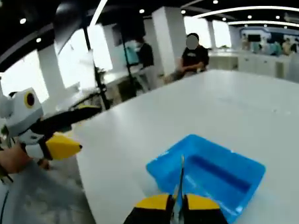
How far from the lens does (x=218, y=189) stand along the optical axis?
19.6 centimetres

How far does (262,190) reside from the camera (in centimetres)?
15.6

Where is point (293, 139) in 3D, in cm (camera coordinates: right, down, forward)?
(36.7, 6.1, 21.4)

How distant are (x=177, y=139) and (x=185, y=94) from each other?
0.36 m

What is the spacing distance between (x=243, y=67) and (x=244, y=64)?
0.242ft

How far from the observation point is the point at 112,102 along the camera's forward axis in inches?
110.22

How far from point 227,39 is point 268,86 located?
612.4 centimetres

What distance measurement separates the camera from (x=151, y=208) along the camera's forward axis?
7.3cm

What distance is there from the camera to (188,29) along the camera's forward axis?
4238mm

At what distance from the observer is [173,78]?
7.511 feet

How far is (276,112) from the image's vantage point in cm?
34.0

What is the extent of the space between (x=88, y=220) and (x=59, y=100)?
4.20m

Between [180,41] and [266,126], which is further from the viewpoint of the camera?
[180,41]

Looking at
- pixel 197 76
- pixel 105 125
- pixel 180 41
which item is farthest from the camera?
pixel 180 41

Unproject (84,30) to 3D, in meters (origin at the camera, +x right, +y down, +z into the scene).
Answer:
(-0.462, -0.547, 0.761)

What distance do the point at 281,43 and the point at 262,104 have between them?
495.5cm

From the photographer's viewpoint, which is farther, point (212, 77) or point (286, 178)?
point (212, 77)

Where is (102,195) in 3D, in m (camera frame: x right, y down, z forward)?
(-0.110, 0.175, 0.256)

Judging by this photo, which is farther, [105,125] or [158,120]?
[105,125]

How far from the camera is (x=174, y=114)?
509 millimetres

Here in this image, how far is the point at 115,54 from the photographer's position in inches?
154.56

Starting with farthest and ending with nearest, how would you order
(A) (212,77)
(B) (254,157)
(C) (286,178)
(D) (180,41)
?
(D) (180,41) → (A) (212,77) → (B) (254,157) → (C) (286,178)

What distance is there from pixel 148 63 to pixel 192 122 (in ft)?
7.04
